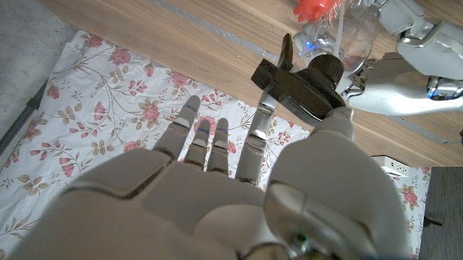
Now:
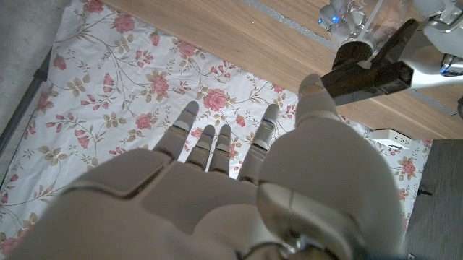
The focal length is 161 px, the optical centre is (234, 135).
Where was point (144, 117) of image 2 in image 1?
[133, 144]
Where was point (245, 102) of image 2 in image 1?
[236, 129]
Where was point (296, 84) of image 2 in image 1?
[285, 111]
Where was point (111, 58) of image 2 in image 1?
[105, 88]
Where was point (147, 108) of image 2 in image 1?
[136, 135]
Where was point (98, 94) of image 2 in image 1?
[87, 122]
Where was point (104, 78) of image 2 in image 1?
[96, 106]
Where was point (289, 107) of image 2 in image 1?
[280, 133]
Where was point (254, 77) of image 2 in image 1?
[245, 105]
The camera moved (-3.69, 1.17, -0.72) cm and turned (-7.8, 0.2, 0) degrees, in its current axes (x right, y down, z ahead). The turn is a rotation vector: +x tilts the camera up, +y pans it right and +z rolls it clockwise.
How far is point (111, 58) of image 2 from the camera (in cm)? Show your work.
In image 1: (105, 88)
Lens distortion: small, but non-square pixels can throw off triangulation
Depth ~ 51.6 cm
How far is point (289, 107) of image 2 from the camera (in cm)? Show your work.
In image 1: (280, 133)
Lens distortion: small
Corrected for the turn = (280, 133) rotated by (7.8, -0.2, 0) degrees = (280, 111)
Disparity in x = 280 - 289 = -9 px, too small to triangulate
Depth ~ 66.3 cm
